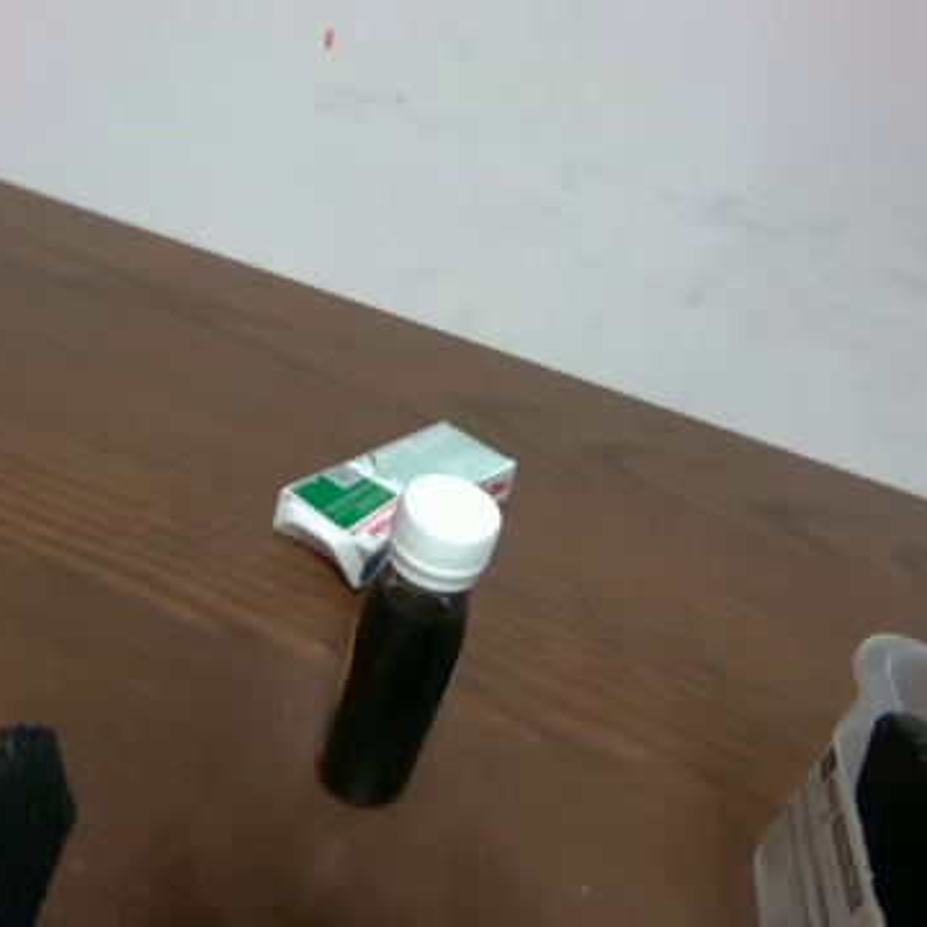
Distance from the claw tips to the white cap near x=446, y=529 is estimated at 135 millimeters.
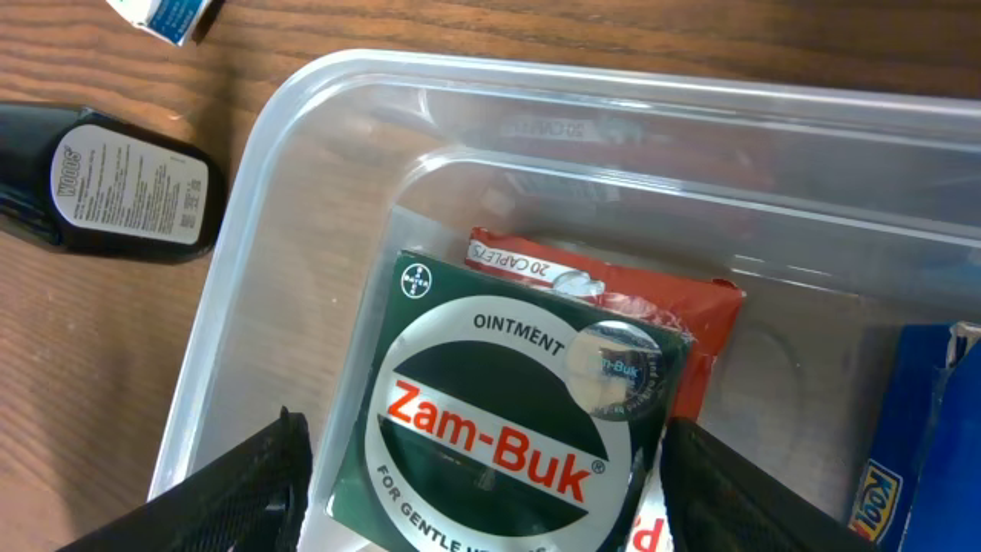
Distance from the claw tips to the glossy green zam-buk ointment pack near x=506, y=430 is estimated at 6 millimeters.
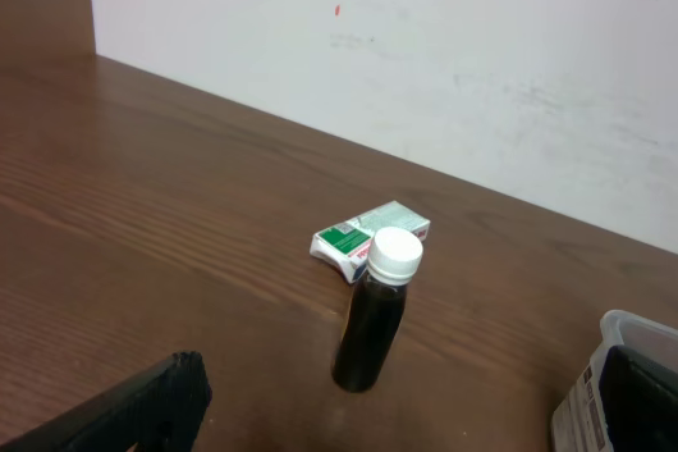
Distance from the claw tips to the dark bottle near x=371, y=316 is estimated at 150 millimeters.
